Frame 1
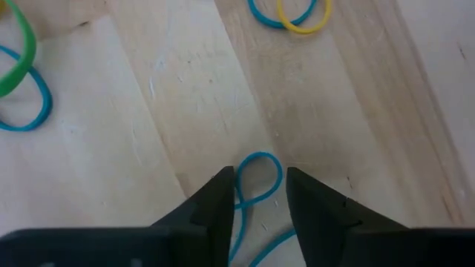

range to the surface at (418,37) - 10.8 cm
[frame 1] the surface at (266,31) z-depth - 10.7 cm
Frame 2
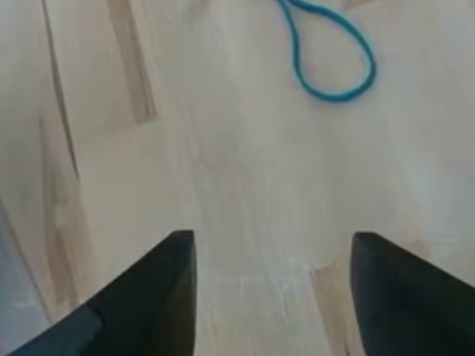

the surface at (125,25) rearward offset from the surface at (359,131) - 4.2 cm
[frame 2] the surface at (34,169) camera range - 25.9 cm
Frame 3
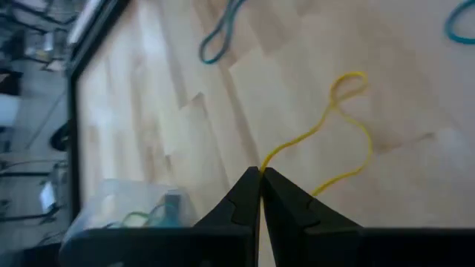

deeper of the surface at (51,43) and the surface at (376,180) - the surface at (51,43)
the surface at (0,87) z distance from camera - 399.2 cm
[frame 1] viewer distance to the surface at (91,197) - 11.0 cm
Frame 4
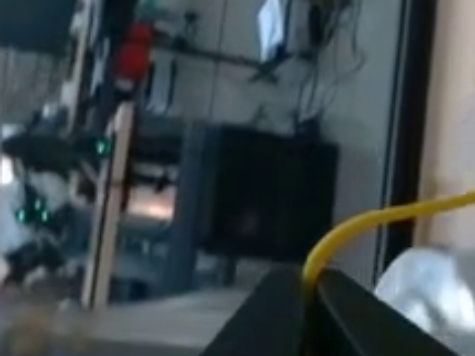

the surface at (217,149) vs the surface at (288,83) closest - the surface at (217,149)
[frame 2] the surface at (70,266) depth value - 24.4 cm
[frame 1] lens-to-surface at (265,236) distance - 11.1 cm
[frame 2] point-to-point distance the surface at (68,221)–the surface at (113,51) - 8.0 cm
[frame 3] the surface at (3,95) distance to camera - 401.3 cm
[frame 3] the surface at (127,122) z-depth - 38.3 cm
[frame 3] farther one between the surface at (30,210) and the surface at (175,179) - the surface at (30,210)
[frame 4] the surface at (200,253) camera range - 272.1 cm
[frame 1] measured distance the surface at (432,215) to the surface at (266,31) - 11.5 cm
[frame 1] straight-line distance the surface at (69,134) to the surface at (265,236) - 10.1 cm
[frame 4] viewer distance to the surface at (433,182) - 45.1 cm
